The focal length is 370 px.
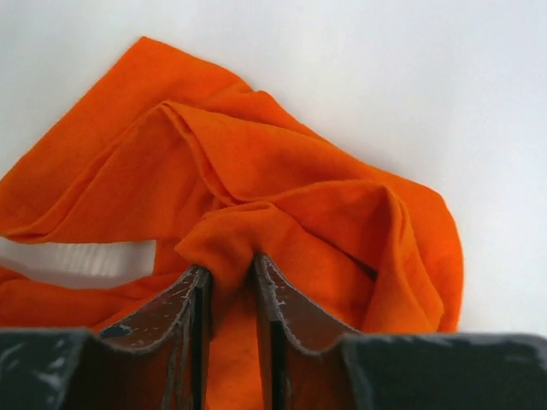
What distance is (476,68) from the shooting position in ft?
0.78

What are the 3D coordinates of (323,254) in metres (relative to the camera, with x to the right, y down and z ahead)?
(0.022, 0.022, 0.169)

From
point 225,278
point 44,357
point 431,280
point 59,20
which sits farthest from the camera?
point 431,280

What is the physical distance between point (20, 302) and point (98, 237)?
0.04m

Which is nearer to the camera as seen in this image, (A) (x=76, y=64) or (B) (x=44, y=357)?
(B) (x=44, y=357)

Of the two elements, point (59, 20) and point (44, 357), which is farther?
point (59, 20)

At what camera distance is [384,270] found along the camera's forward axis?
0.561 feet

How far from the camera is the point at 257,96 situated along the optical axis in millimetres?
176

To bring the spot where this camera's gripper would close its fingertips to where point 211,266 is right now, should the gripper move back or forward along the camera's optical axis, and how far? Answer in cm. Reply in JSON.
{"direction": "back", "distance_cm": 2.0}

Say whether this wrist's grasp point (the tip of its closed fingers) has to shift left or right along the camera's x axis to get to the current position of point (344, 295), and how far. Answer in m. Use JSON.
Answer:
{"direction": "right", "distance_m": 0.048}

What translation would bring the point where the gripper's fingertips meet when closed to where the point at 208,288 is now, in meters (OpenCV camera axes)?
(-0.002, 0.002, -0.047)

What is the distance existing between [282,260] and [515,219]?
0.18m

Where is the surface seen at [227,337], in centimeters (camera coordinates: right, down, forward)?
(-1.9, 5.3, 14.6)

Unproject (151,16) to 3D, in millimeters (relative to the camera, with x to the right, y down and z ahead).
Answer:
(-59, -92, 175)

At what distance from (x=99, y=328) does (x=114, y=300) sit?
0.044 ft

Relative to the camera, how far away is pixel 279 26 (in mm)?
196

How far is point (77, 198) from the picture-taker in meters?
0.15

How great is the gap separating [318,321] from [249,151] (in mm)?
100

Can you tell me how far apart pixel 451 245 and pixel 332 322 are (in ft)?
0.47

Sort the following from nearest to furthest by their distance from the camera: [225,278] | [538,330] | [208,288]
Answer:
[208,288]
[225,278]
[538,330]

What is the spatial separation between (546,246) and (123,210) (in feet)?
0.90

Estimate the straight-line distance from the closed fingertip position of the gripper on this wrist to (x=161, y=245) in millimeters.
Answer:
43

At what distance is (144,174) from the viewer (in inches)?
6.29

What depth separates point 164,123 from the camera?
0.16 meters

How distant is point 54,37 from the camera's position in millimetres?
162

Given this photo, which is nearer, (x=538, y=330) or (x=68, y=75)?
(x=68, y=75)

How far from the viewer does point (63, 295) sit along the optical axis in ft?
0.51
